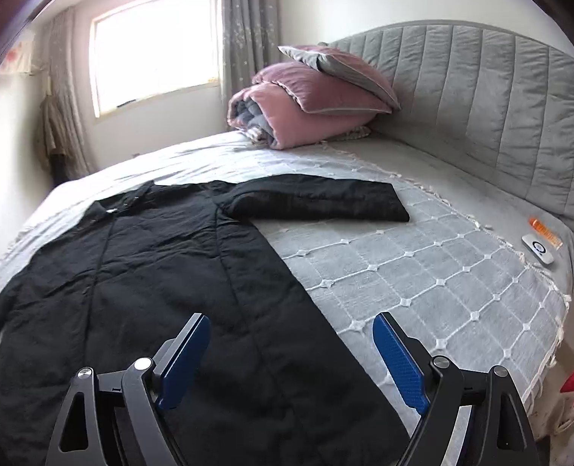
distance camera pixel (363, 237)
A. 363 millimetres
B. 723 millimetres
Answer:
A.
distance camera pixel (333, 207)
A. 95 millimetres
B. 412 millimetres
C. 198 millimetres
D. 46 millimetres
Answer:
B.
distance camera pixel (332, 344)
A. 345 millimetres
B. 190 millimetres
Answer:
B.
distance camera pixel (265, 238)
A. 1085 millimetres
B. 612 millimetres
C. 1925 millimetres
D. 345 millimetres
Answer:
D.
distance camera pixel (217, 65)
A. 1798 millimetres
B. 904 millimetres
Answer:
A.
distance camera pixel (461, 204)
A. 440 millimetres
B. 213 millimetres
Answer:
A.
